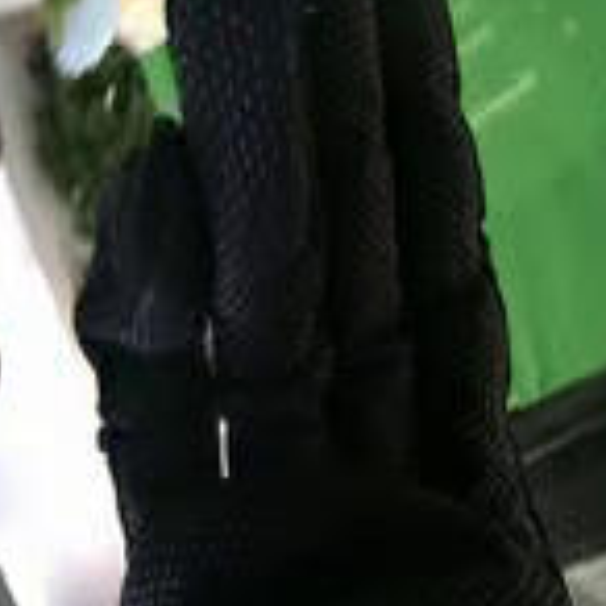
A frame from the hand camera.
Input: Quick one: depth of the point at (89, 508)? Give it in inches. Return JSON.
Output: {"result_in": 119}
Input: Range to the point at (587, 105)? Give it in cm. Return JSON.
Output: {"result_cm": 123}
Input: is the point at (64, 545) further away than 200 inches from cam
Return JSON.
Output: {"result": false}
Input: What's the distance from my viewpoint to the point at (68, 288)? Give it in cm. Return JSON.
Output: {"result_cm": 281}
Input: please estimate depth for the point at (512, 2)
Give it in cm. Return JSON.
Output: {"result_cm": 118}
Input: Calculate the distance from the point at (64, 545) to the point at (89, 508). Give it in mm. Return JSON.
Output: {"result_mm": 252}
